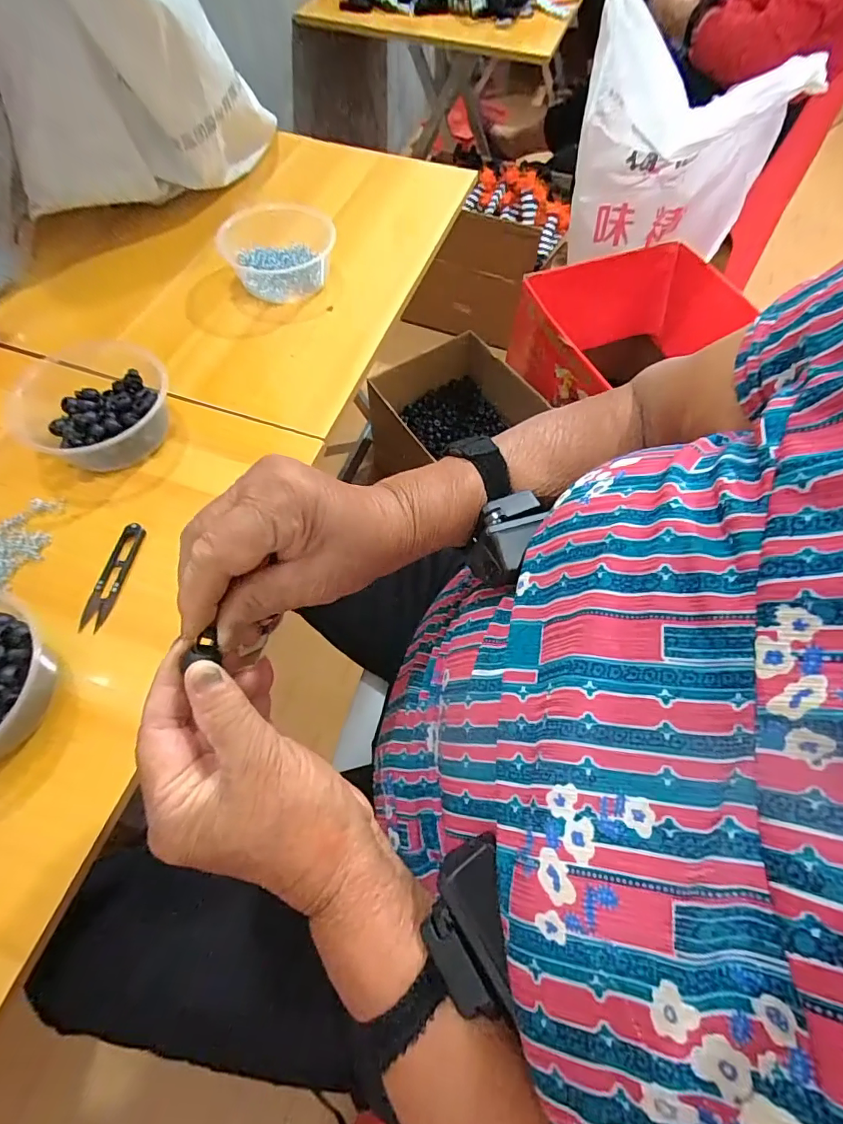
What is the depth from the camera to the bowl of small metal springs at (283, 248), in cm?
60.3
